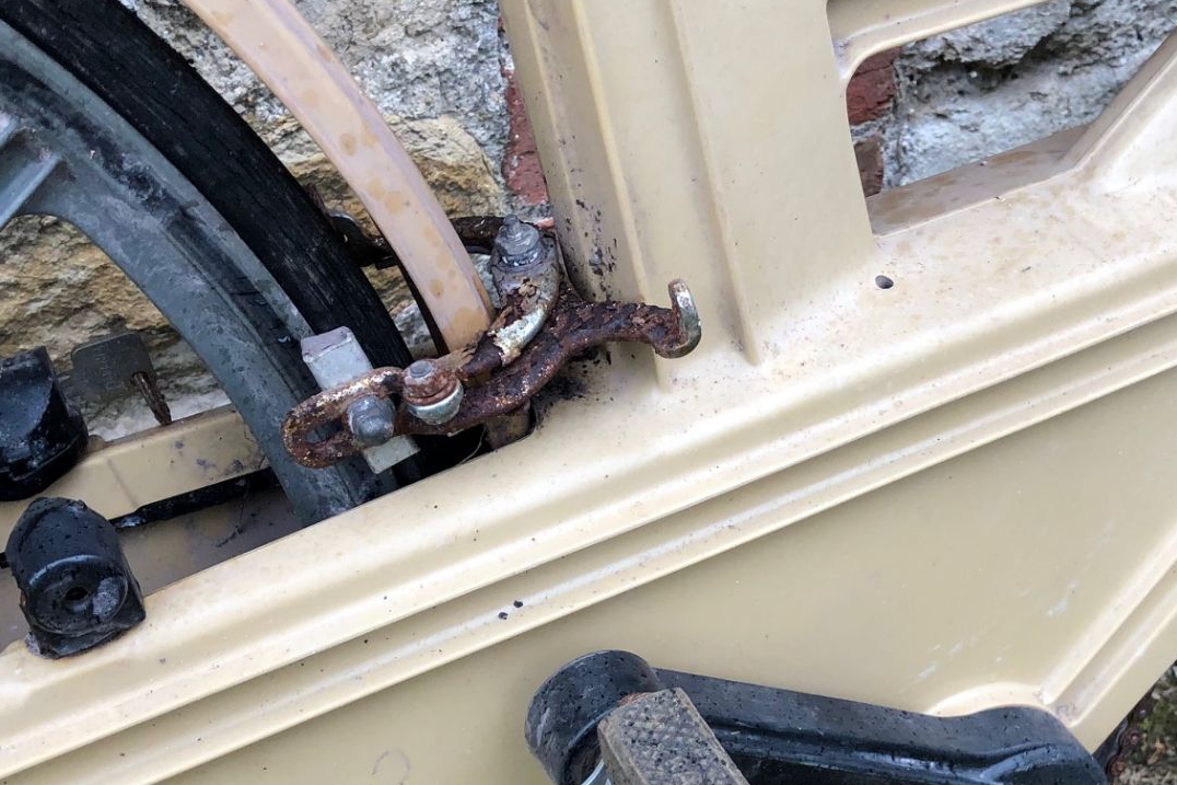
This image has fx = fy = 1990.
**Which has more distance from the camera: the spot at (x=700, y=447) or the spot at (x=224, y=501)?**
spot at (x=224, y=501)

**Which has more distance from the camera: the spot at (x=1167, y=384) or the rusty brake caliper?**
spot at (x=1167, y=384)

**What depth does the camera see the spot at (x=1148, y=260) at, in cm? Leave out the unit.**
64.5

**Distance between the spot at (x=700, y=447) and the spot at (x=1167, y=384) please
In cm, please. Leave out the unit.**
17.8

